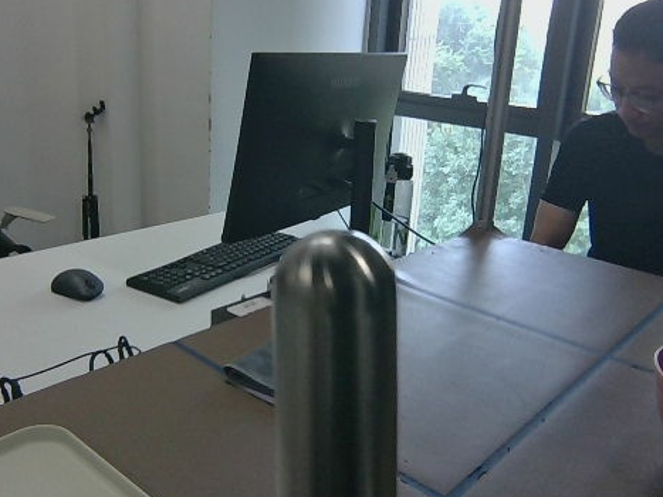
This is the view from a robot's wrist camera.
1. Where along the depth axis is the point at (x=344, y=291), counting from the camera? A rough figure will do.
10cm.
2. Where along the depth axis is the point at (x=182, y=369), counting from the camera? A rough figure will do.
77cm.
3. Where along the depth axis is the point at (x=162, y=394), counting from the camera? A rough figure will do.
71cm.
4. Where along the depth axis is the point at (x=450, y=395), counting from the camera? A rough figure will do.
76cm.
